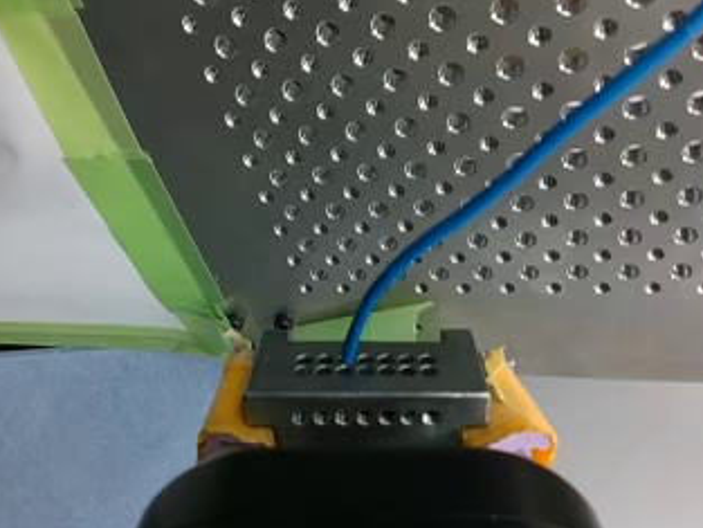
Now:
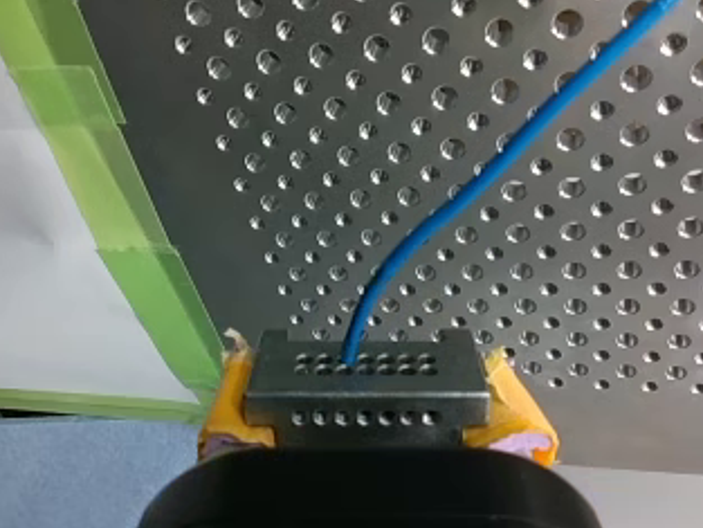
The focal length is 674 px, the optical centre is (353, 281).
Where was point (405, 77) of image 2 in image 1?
out of view
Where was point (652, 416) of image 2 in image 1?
[654, 321]
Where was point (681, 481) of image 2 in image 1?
[683, 391]
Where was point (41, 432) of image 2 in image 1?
[24, 365]
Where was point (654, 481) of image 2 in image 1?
[655, 392]
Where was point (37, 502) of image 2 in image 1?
[25, 437]
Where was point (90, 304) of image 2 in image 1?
[63, 222]
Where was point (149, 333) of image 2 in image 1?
[127, 253]
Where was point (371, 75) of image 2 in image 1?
out of view
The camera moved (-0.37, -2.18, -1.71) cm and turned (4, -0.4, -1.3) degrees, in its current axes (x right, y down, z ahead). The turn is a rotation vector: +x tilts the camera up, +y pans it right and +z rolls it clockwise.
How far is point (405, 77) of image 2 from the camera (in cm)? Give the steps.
In image 1: out of view, so can't triangulate
Depth by eye ≈ 23.6 cm
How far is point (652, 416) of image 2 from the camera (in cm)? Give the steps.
In image 1: (654, 321)
Lens distortion: small
With the camera's turn undone = (654, 321) rotated by (-4, 0.4, 1.3) degrees = (660, 376)
Parallax in y = 376 - 416 = -40 px
Pixels from centre = 376 - 281 = 95 px
Depth = (focal length * move down - pixels from centre * move ahead) / parallax = (674 * (-2.18) - 95 * (-1.71)) / (-40) = (-1469.32 - (-162.45)) / (-40) = -1306.87 / (-40) = 32.7 cm
